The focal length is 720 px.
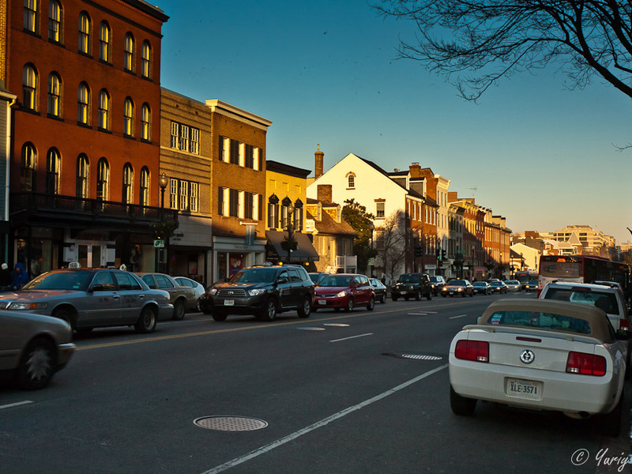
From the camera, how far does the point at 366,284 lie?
31.5m

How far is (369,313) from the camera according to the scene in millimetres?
28590

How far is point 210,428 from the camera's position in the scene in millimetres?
7664

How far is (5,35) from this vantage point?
2967cm

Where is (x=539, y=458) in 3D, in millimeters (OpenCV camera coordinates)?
(2175, 2160, 6990)

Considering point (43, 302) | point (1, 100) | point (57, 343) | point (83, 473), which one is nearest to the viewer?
point (83, 473)

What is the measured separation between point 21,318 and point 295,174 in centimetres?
4588

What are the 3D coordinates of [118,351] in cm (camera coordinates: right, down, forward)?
(-380, 220, 1391)

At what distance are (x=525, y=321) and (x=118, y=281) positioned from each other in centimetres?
1100

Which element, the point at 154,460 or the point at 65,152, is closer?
the point at 154,460

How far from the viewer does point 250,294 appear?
2196 cm

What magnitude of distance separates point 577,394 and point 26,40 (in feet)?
96.6

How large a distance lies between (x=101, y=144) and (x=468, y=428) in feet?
101

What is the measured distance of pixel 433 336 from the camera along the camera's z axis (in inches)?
755

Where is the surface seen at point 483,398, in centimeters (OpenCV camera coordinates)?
(184, 177, 788)

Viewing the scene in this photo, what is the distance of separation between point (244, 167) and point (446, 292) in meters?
19.7

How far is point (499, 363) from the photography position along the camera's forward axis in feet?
25.6

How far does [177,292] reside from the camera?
2420 cm

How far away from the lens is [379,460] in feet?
21.9

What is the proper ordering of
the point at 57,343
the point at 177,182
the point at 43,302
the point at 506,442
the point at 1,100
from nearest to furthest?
the point at 506,442 → the point at 57,343 → the point at 43,302 → the point at 1,100 → the point at 177,182

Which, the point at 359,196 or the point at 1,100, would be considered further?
the point at 359,196

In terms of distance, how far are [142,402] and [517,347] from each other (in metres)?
4.57

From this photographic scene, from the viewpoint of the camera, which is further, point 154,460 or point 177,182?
point 177,182
